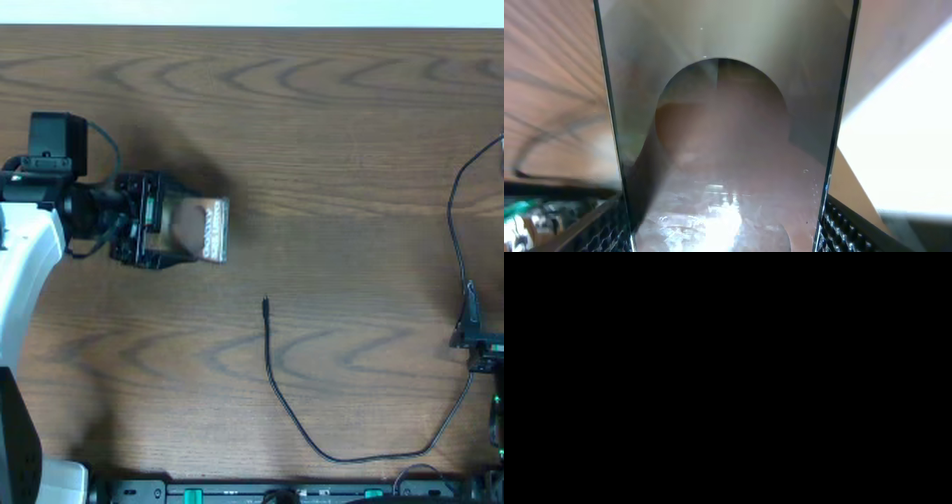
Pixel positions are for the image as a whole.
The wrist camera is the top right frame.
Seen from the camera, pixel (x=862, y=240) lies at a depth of 0.069 metres.
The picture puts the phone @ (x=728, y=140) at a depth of 0.086 metres.
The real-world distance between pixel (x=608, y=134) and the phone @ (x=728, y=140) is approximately 0.271 metres.
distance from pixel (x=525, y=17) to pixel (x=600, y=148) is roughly 0.228 metres
